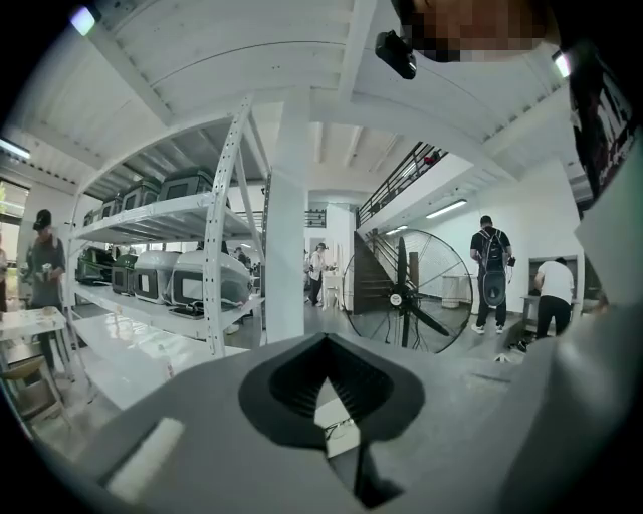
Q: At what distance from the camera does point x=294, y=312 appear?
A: 833 millimeters.
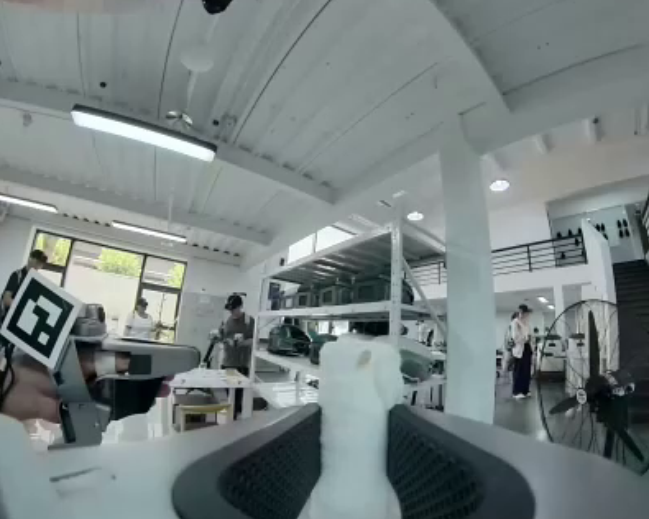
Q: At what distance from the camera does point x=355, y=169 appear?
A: 2383 millimeters.
